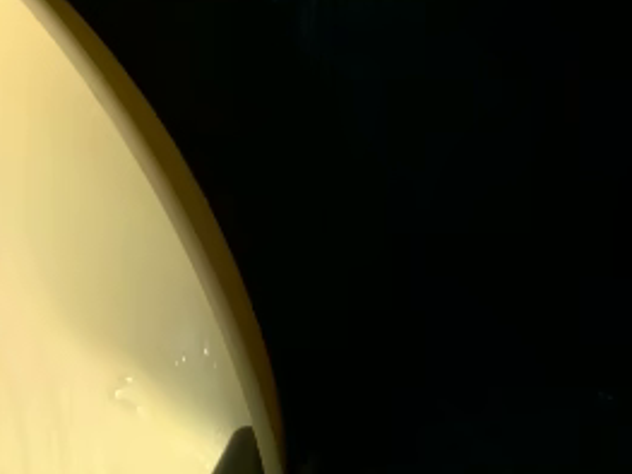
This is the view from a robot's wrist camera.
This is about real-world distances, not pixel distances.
Euclidean the spot at (90, 128)–the spot at (222, 316): 3 cm
distance from the spot at (133, 232) to the spot at (195, 270): 1 cm
estimated 3D distance, the spot at (32, 326) to the spot at (229, 326): 3 cm
depth at the spot at (90, 128): 9 cm
